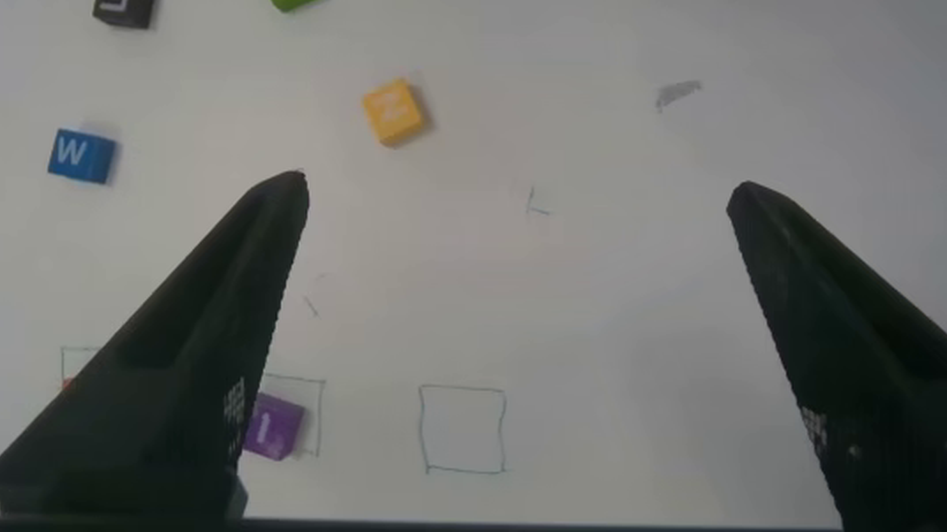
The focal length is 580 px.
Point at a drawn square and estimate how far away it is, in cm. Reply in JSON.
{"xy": [463, 410], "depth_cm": 33.3}
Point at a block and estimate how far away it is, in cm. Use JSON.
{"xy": [121, 9], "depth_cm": 36.2}
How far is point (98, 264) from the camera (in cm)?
36.5
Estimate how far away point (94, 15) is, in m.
0.366
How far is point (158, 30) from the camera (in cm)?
37.6
